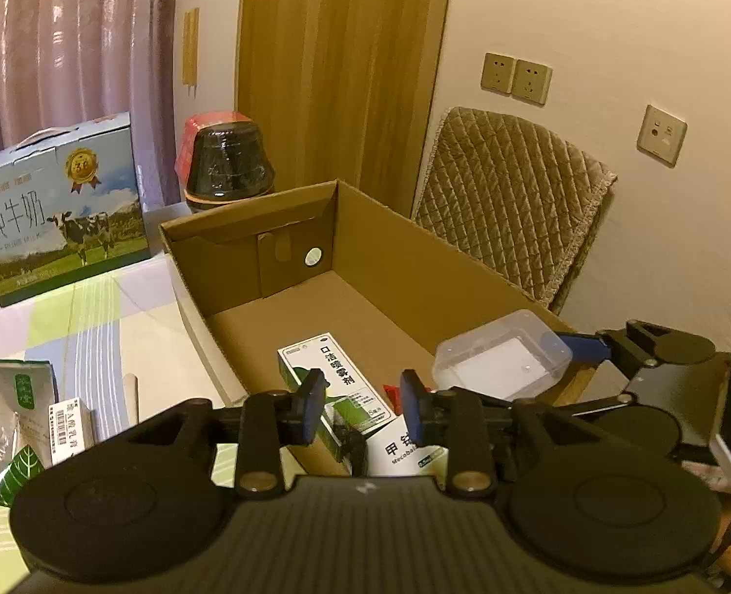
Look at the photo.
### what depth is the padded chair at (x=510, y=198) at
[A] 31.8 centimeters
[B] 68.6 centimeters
[B] 68.6 centimeters

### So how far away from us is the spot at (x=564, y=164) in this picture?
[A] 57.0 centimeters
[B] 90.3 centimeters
[A] 57.0 centimeters

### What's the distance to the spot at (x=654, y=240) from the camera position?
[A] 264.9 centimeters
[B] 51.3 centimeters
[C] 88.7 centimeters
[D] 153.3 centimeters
[B] 51.3 centimeters

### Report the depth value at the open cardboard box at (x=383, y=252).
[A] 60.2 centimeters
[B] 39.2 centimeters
[B] 39.2 centimeters

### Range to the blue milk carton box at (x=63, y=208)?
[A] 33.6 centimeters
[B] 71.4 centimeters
[A] 33.6 centimeters

